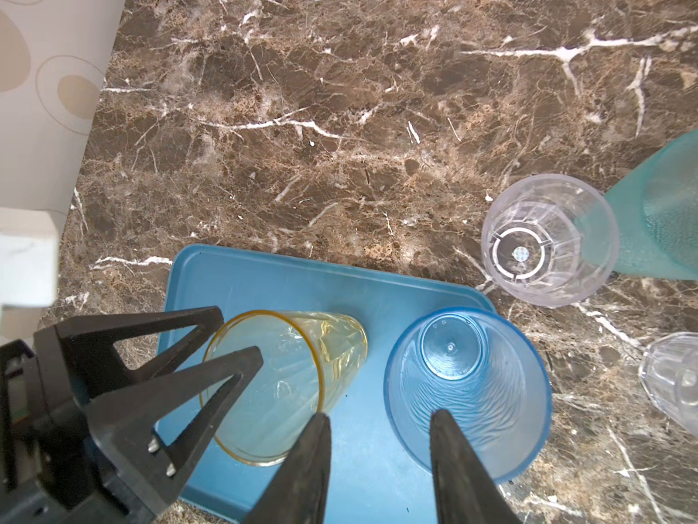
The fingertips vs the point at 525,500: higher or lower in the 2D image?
Higher.

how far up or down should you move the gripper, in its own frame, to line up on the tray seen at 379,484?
Down by 229 mm.

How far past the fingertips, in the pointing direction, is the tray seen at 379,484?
104 mm.

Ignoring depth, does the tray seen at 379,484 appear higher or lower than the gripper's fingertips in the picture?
Lower.

